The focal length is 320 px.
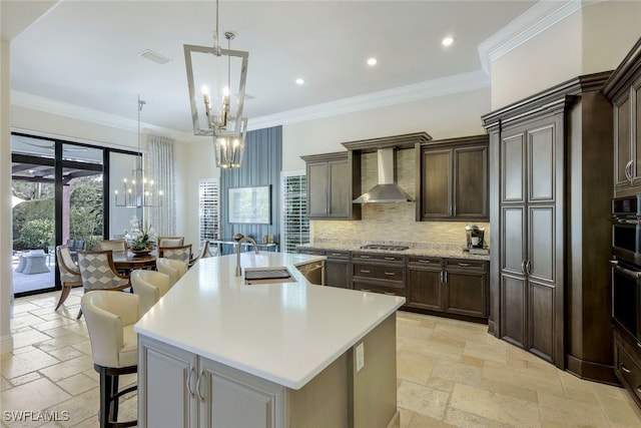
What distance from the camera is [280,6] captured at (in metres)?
3.19

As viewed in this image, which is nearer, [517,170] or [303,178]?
[517,170]

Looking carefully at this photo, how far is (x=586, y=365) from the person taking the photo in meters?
2.87

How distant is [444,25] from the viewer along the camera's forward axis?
3555mm

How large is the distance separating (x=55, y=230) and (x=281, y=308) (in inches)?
248

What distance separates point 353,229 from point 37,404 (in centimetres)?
453

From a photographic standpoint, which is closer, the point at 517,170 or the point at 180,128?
the point at 517,170

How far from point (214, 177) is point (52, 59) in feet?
12.6

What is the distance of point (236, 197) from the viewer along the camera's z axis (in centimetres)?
736

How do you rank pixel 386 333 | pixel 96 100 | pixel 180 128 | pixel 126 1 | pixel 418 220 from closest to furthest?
pixel 386 333 < pixel 126 1 < pixel 418 220 < pixel 96 100 < pixel 180 128

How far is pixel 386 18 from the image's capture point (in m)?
3.42

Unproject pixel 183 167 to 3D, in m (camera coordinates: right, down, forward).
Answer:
(-3.49, -1.18, 8.21)

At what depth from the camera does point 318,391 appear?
4.71 feet

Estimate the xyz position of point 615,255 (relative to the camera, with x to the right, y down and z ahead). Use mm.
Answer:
(2444, 340, 2662)

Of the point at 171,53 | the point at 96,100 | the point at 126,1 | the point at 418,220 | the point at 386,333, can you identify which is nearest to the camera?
the point at 386,333

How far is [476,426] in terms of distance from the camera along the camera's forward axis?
2264 millimetres

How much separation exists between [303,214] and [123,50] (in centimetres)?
380

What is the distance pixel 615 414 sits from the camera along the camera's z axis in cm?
238

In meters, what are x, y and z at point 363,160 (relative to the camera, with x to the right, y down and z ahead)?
(0.75, -0.94, 5.69)

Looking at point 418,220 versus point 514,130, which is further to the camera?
point 418,220

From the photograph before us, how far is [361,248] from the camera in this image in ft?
17.8

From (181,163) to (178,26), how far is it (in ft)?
16.7

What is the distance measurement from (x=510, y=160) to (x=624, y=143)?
104 cm
